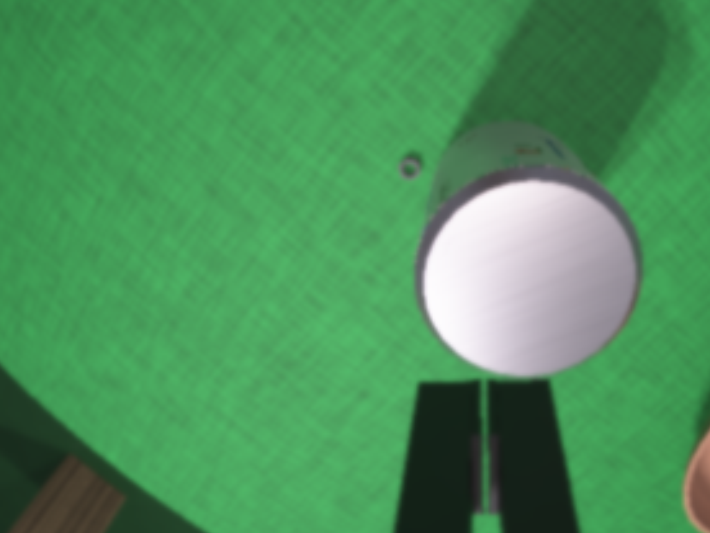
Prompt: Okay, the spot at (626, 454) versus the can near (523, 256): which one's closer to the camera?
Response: the can near (523, 256)

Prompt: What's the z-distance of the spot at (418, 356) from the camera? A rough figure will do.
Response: 31 cm

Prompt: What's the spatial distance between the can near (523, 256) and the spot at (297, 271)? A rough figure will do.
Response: 16 cm

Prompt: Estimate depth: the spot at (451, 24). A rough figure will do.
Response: 24 cm

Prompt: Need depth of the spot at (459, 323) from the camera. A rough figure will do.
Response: 18 cm

